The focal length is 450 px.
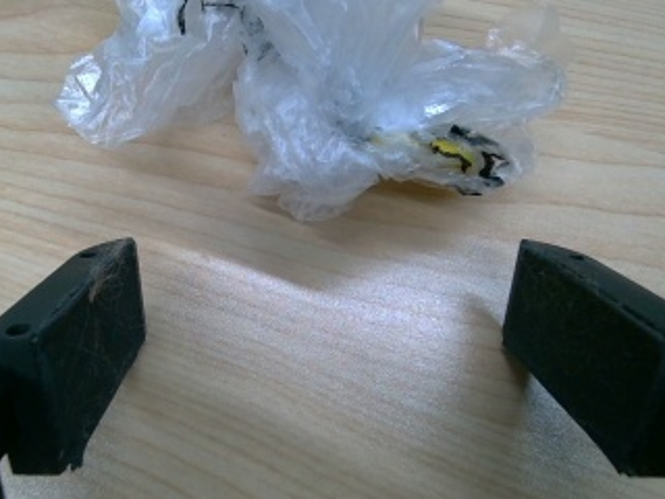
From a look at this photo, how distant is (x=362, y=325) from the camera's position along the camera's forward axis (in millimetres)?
102

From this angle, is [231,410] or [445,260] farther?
[445,260]

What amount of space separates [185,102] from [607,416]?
97mm

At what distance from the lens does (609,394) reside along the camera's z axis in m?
0.070

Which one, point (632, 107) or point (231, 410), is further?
point (632, 107)

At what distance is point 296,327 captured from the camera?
10.0cm

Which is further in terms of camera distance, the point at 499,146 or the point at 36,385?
the point at 499,146

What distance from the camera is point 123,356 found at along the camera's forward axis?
80 millimetres

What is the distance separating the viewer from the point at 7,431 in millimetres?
57

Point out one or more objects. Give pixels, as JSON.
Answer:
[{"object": "clear wrapper", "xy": [316, 94]}]

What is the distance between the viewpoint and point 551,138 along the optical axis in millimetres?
132

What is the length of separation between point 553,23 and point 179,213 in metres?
0.136

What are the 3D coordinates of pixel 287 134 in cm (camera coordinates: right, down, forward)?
(-0.9, -2.4, 9.2)

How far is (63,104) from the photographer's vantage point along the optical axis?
8.9 centimetres

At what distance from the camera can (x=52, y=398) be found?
5.8cm

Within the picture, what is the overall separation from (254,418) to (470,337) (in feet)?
0.165

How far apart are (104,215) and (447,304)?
86mm

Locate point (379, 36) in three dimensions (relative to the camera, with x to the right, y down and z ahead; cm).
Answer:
(0.9, -4.3, 9.2)
